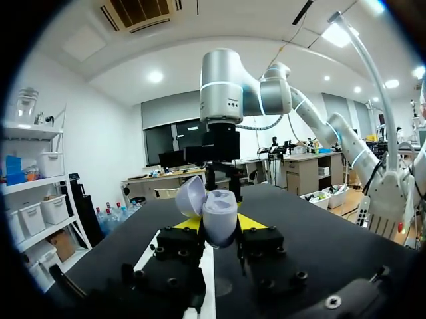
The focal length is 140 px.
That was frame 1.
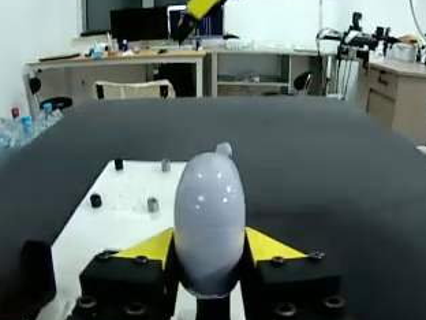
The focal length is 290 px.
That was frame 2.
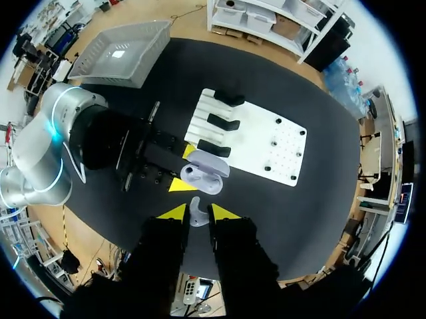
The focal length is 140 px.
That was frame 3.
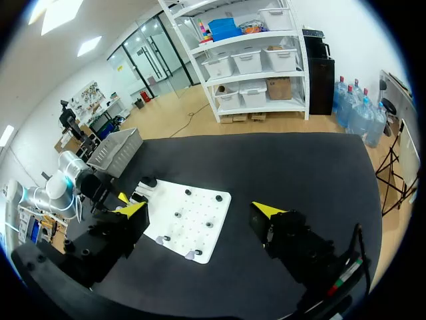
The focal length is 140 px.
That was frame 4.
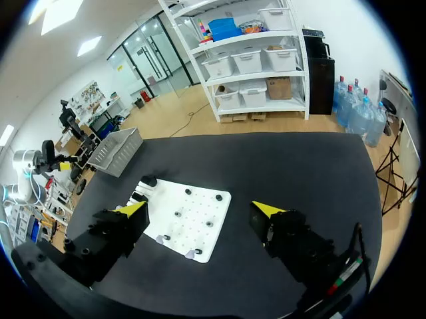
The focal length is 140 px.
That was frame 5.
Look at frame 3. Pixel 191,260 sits 11.4 in from the camera.
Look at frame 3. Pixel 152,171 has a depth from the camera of 6.6 in.
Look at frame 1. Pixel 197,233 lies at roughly 3.2 in from the camera.
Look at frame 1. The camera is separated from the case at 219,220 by 3.6 in.
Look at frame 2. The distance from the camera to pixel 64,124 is 20.3 in.
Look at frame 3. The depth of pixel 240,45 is 45.2 in.
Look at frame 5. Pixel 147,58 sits 121.6 in from the camera.
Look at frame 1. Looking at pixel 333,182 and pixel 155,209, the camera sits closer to pixel 155,209.
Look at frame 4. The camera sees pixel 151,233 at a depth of 11.2 in.
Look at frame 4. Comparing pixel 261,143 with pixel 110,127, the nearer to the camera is pixel 261,143.
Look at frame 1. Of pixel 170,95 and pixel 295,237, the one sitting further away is pixel 170,95.
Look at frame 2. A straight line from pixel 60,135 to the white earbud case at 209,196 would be 18.0 in long.
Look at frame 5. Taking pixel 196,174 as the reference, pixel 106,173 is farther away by 8.2 in.
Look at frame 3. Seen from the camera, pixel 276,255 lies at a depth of 11.3 in.
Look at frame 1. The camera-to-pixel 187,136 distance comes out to 121.5 in.
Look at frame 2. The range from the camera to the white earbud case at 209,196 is 3.8 in.
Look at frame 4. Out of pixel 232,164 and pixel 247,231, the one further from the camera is pixel 232,164.
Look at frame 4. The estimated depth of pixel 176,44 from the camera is 102.7 in.
